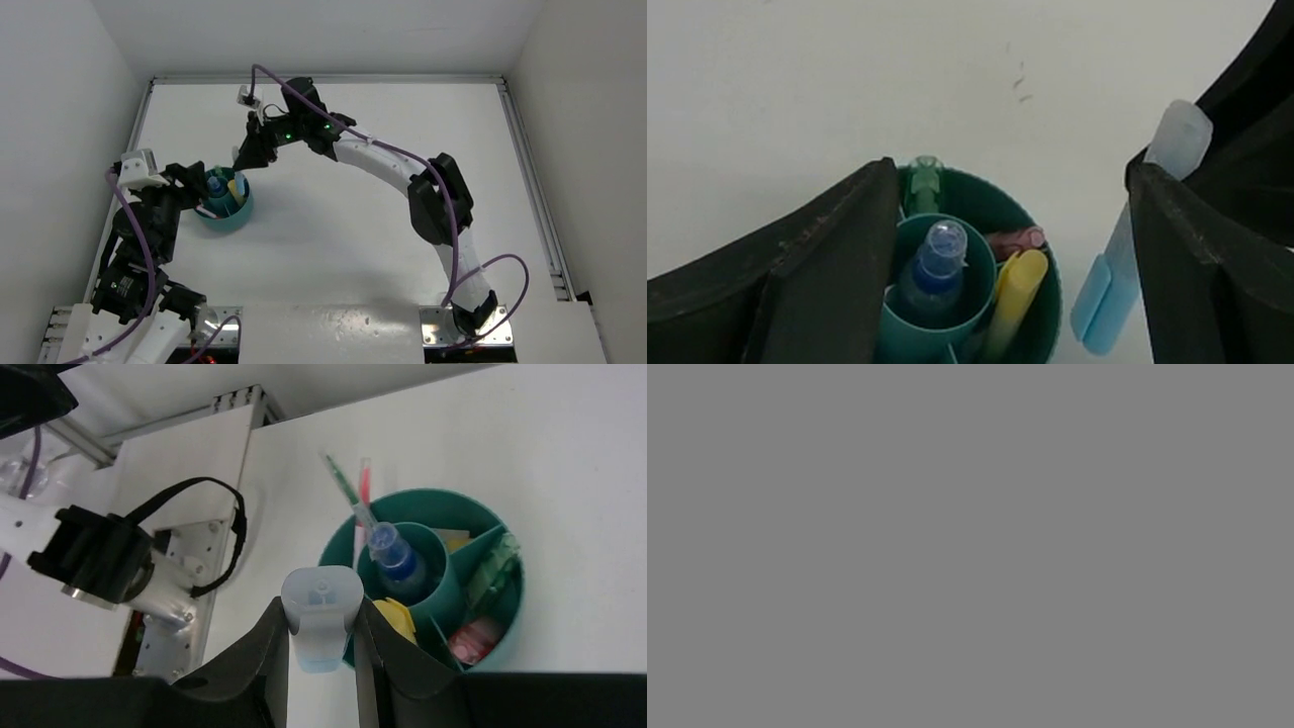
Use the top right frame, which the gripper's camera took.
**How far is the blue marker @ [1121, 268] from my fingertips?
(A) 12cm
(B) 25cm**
A

